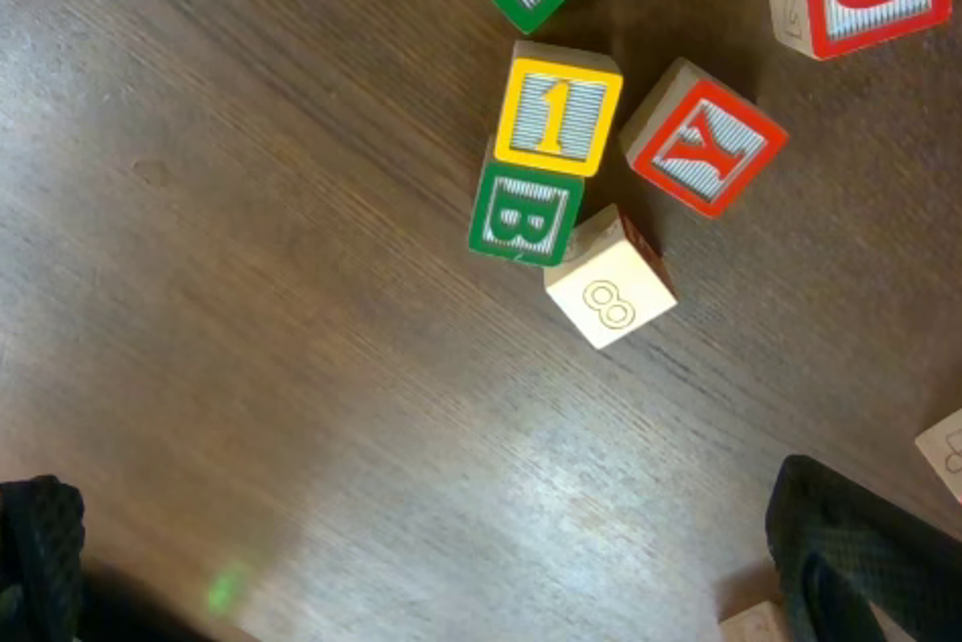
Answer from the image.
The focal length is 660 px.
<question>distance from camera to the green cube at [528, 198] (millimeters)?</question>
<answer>Approximately 197 mm.</answer>
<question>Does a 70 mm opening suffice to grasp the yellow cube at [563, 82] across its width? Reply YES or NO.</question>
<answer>YES.</answer>
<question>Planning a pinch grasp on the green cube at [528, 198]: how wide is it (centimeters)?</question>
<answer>Approximately 3.0 cm.</answer>
